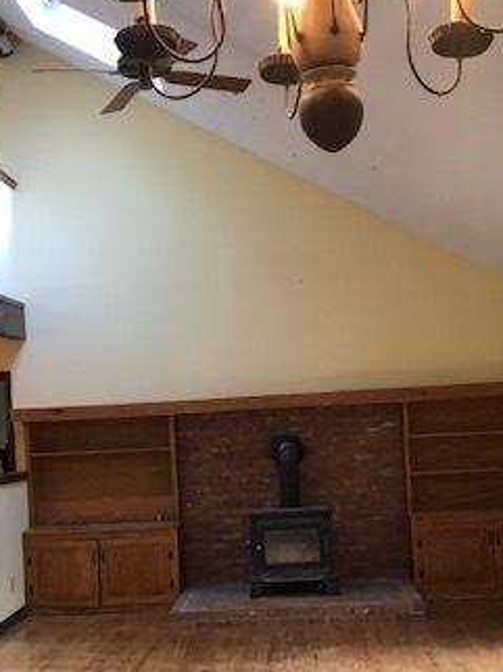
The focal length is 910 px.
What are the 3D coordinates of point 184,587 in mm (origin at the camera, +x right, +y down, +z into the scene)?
(-564, 2124, 7461)

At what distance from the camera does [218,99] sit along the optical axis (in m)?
6.48

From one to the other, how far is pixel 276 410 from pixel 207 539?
1.26m

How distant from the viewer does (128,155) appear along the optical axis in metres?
7.96

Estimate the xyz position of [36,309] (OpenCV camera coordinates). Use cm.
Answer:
(-187, -22, 788)

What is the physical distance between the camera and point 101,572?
23.7ft

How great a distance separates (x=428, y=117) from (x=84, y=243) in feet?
12.6

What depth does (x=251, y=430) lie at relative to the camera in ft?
25.3

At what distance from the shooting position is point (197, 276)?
7864 millimetres

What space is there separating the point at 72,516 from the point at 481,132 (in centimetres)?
476

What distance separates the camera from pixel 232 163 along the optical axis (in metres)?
7.93

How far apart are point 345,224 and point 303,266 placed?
0.49 m

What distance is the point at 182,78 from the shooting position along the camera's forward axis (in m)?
2.69

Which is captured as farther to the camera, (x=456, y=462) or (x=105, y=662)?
(x=456, y=462)

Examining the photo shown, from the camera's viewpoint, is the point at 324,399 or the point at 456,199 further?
the point at 324,399

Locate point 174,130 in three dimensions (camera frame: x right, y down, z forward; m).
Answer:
(-0.66, -1.73, 7.95)

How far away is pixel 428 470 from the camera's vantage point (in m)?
7.56

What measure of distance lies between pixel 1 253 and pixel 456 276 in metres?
3.79

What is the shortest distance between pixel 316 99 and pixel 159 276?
621 centimetres

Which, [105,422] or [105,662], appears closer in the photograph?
[105,662]

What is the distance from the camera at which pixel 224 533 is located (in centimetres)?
765
